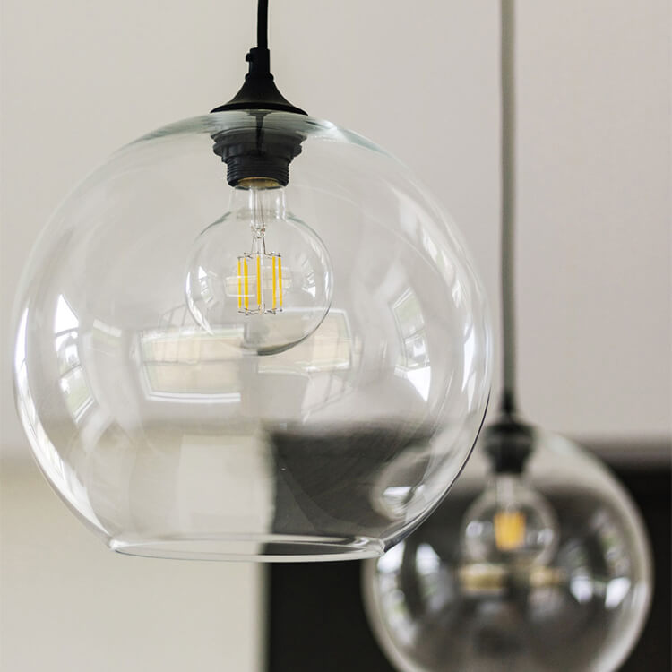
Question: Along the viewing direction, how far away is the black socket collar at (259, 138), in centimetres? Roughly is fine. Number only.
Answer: 112

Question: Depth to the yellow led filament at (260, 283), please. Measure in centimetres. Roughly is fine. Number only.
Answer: 110

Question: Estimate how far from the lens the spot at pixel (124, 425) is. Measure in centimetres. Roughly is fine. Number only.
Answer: 109

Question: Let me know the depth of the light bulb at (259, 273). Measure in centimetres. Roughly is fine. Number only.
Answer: 110

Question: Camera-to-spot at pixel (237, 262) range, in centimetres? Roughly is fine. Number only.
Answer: 110

